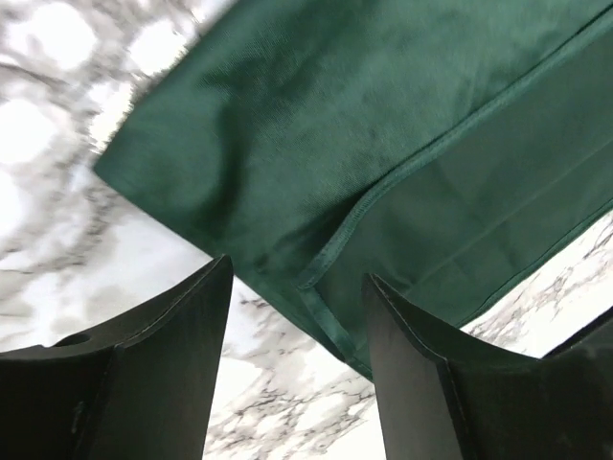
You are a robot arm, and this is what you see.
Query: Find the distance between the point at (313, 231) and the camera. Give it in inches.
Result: 7.8
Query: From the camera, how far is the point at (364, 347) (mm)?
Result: 239
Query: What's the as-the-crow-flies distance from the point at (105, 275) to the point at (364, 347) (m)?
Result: 0.156
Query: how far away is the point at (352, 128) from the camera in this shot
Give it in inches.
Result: 7.0
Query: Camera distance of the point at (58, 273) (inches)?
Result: 7.1
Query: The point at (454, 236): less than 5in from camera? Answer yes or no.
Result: no
